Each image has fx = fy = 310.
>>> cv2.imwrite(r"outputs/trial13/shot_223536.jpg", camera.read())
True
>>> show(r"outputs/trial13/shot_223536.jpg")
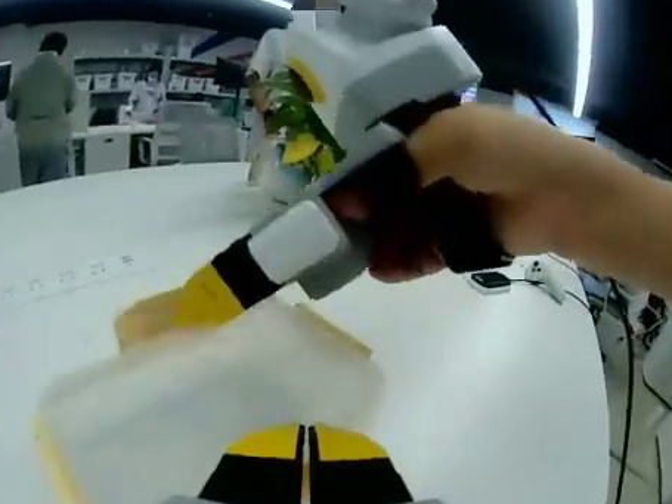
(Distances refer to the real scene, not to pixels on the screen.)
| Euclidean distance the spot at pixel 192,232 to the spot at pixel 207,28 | 6.120m |
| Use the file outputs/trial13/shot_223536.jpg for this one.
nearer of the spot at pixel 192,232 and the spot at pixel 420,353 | The spot at pixel 420,353 |
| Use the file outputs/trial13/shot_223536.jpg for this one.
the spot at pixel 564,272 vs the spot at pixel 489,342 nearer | The spot at pixel 489,342 |
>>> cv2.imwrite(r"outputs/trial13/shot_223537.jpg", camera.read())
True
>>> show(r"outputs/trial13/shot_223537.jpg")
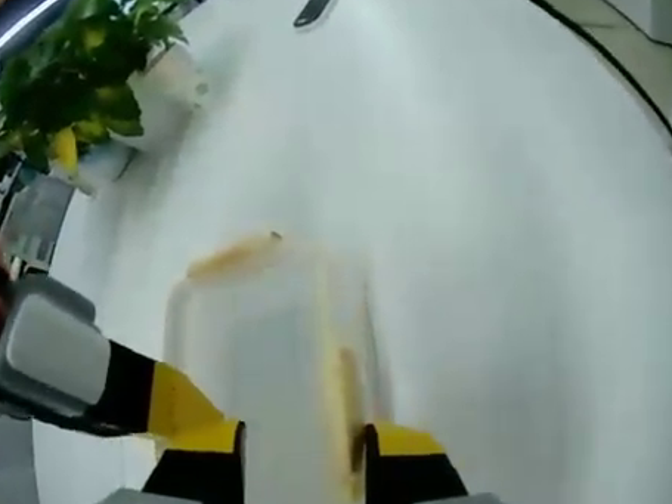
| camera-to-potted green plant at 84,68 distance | 0.246m |
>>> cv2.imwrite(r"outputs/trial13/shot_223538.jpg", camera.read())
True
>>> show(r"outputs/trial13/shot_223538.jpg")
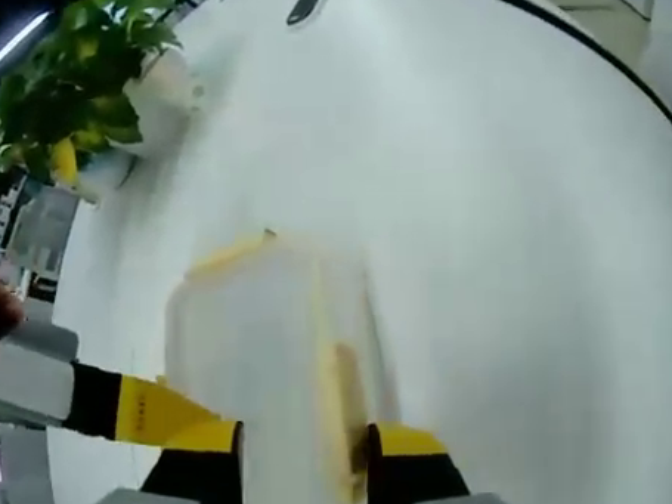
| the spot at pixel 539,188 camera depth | 0.156m |
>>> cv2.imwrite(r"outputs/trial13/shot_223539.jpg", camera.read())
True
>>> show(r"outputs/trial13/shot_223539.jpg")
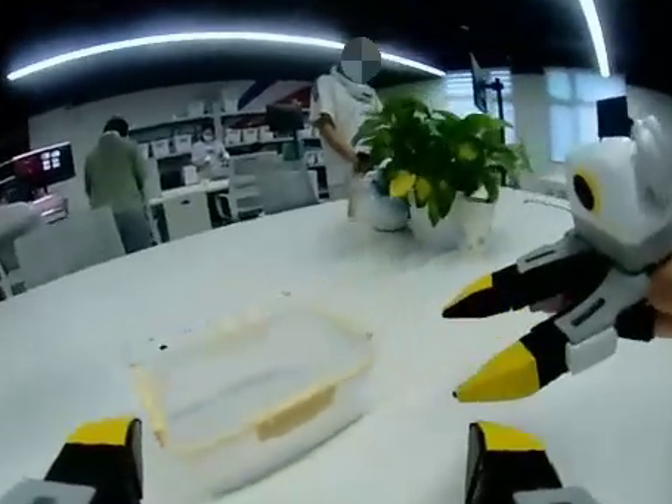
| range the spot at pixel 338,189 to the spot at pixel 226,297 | 1.210m |
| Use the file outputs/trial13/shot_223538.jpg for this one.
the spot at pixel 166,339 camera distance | 0.260m |
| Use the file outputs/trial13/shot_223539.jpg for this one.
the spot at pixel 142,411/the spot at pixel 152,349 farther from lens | The spot at pixel 152,349 |
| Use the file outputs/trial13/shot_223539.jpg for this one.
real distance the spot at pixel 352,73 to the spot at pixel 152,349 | 1.598m |
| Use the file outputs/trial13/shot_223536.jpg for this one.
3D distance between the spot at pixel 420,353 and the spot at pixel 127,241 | 0.414m |
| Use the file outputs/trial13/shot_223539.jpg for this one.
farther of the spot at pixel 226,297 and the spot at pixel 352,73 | The spot at pixel 352,73 |
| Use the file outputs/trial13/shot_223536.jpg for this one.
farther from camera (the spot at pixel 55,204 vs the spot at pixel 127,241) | The spot at pixel 55,204 |
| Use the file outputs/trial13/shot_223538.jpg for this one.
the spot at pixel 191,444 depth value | 0.074m |
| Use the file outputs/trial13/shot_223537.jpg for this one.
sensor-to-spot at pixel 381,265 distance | 0.198m |
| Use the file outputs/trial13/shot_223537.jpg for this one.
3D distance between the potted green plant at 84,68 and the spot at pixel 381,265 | 0.424m |
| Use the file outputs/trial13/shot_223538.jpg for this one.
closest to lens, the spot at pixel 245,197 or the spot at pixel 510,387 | The spot at pixel 510,387 |
